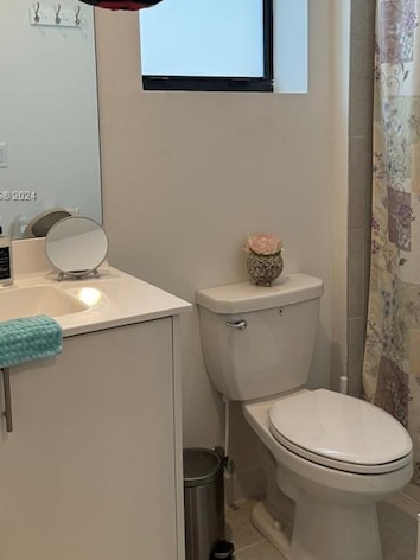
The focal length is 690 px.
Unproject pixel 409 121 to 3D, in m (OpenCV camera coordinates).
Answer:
(0.66, -0.52, 2.18)

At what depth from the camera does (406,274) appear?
231 cm

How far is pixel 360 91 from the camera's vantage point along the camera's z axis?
7.48 ft

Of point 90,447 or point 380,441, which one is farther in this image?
point 380,441

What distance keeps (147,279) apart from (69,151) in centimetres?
46

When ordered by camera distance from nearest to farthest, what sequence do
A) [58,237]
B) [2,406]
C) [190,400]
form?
[2,406], [58,237], [190,400]

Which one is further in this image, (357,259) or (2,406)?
(357,259)

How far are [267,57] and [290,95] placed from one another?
28 cm

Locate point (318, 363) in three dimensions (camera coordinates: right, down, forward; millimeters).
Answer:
(394, 299, 2519)

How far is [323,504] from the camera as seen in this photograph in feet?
6.63

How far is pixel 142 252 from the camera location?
2112 mm

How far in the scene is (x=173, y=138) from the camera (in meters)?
2.08

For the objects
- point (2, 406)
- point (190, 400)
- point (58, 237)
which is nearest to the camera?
point (2, 406)

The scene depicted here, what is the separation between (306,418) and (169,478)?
51 cm

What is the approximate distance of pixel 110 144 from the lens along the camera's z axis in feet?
6.53

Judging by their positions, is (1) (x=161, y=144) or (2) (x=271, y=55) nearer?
(1) (x=161, y=144)

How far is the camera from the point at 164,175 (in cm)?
209

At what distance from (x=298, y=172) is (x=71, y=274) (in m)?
0.87

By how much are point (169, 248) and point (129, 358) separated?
24.6 inches

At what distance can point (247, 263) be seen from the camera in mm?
2261

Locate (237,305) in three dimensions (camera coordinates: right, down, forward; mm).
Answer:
(86, 75, 2108)

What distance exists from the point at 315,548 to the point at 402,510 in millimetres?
473

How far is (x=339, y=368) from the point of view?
252 cm
